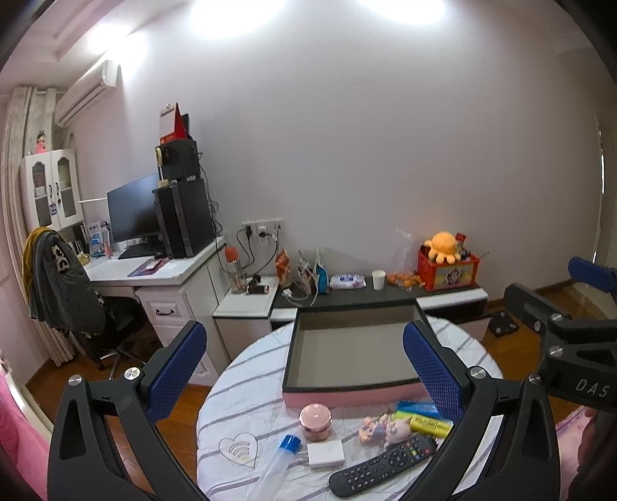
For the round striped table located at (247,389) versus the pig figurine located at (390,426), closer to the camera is the pig figurine.
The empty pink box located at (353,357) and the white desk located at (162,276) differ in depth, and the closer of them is the empty pink box.
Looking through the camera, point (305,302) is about 1207 mm away.
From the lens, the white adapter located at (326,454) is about 239 mm away.
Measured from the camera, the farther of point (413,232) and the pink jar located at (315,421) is point (413,232).
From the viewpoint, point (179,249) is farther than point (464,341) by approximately 651 mm.
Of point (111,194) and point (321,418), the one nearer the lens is point (321,418).
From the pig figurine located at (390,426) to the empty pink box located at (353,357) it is 192 mm.
